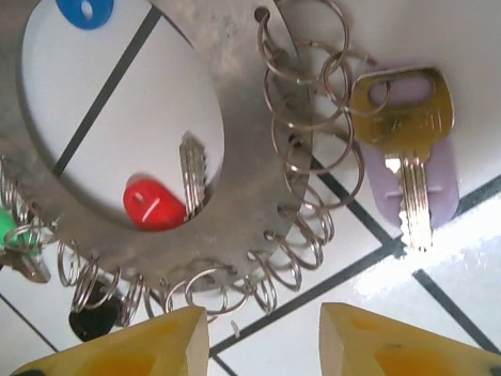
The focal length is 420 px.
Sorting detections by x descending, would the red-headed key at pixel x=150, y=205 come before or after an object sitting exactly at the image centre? after
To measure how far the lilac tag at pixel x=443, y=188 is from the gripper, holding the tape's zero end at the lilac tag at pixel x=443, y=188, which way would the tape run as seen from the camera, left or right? left
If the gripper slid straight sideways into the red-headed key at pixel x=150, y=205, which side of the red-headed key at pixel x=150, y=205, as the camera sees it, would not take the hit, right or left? left
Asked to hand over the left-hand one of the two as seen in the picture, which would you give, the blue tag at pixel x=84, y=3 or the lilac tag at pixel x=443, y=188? the blue tag
